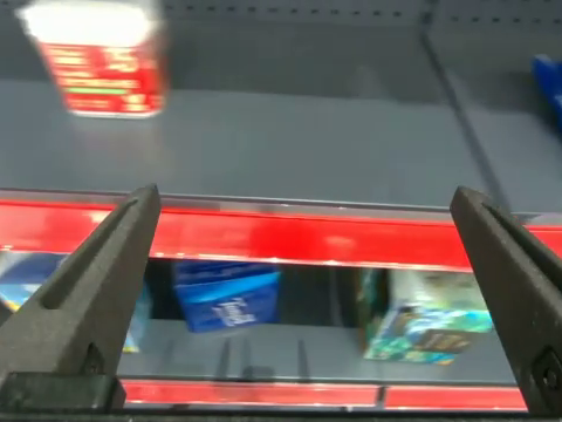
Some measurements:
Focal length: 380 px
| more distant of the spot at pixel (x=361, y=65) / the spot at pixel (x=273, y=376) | the spot at pixel (x=273, y=376) |
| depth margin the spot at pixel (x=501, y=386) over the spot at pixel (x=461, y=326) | 10.3 centimetres |
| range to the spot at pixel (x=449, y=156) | 31.7 centimetres |
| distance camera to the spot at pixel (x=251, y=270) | 53.0 centimetres |
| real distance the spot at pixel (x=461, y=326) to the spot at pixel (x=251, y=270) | 28.4 centimetres |
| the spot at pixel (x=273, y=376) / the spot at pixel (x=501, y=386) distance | 35.5 centimetres |
